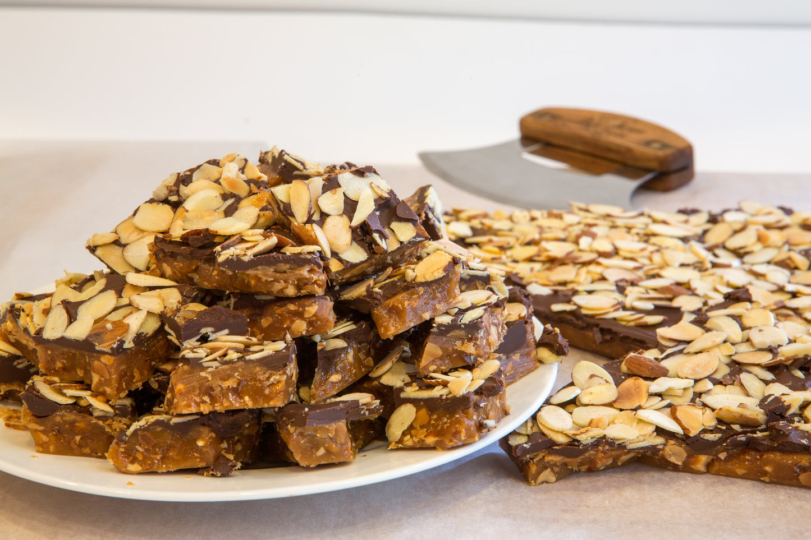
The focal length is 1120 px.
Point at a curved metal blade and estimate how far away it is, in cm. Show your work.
Location: (526, 178)
Edges: (424, 162), (629, 194)
Apparent span = √((629 - 424)² + (194 - 162)²) = 207 px
Actual span ≈ 12.2 cm
Depth = focal length · actual span / apparent span = 1120 · 12.2 / 207 = 66.0 cm
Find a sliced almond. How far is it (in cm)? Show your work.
Location: (659, 420)
Edges: (637, 410), (683, 431)
Apparent span = √((683 - 637)² + (431 - 410)²) = 51 px
Actual span ≈ 1.7 cm
Depth = focal length · actual span / apparent span = 1120 · 1.7 / 51 = 37.3 cm
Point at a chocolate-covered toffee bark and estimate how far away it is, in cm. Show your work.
Location: (349, 221)
Edges: (271, 189), (419, 247)
Apparent span = √((419 - 271)² + (247 - 189)²) = 159 px
Actual span ≈ 5.0 cm
Depth = focal length · actual span / apparent span = 1120 · 5.0 / 159 = 35.2 cm
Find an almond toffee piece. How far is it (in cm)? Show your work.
Location: (189, 211)
Edges: (93, 253), (265, 176)
Apparent span = √((265 - 93)² + (253 - 176)²) = 188 px
Actual span ≈ 6.2 cm
Depth = focal length · actual span / apparent span = 1120 · 6.2 / 188 = 36.9 cm
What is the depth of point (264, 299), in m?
0.342
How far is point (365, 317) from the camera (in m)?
0.359
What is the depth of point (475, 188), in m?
0.648
